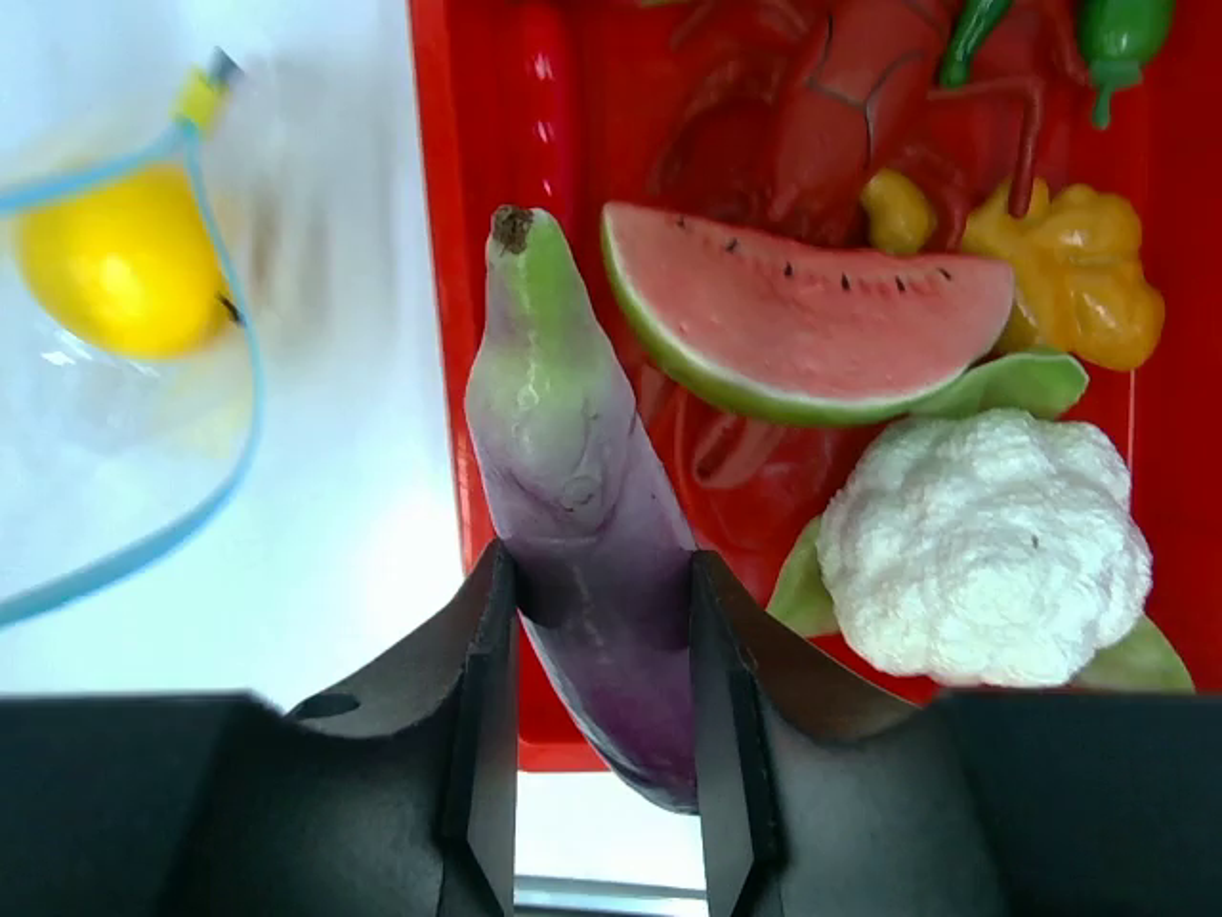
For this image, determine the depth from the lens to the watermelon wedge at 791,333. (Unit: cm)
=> 24.9
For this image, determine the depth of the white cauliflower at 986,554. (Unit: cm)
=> 24.4
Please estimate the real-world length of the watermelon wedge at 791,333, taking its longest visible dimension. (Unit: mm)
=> 124
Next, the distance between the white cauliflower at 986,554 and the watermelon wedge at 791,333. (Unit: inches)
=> 3.8
